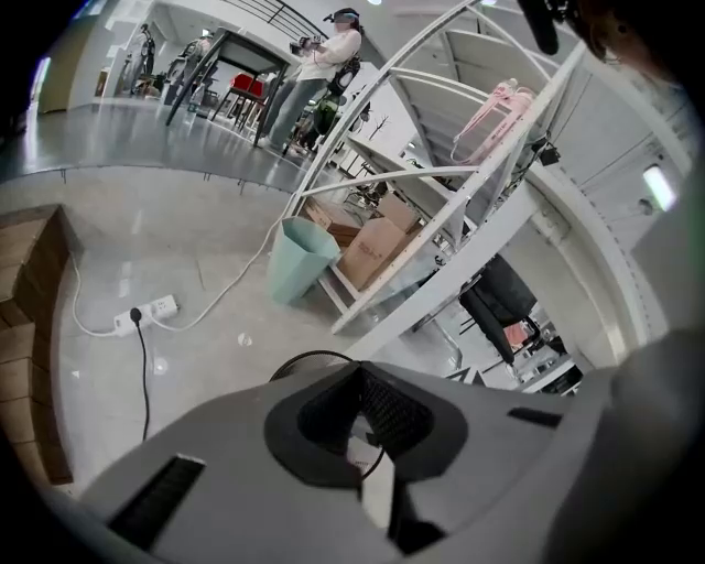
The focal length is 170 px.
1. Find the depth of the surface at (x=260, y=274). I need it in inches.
About 26.1 in.
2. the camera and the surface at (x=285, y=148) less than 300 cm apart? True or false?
true
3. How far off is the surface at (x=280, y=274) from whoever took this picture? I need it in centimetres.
I'd say 53.8 cm.
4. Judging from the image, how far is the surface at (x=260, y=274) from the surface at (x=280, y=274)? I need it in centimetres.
Looks like 19.9 cm.
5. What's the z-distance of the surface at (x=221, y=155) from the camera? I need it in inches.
22.3 in.
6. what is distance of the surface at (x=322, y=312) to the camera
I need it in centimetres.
The surface at (x=322, y=312) sits about 73.4 cm away.
